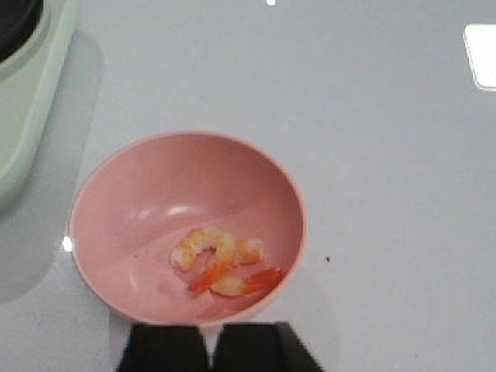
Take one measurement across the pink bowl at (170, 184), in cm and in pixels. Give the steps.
Actual size ≈ 13.3 cm
Edges: (69, 228), (304, 228)
Size in the image = 304 - 69 = 235 px
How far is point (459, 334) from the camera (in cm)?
37.7
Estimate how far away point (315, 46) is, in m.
0.53
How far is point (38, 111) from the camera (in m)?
0.42
